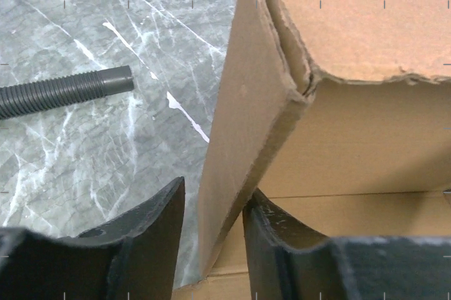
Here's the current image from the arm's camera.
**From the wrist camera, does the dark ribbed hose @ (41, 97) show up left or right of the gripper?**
To bring the tool in line with the dark ribbed hose @ (41, 97), nudge it left.

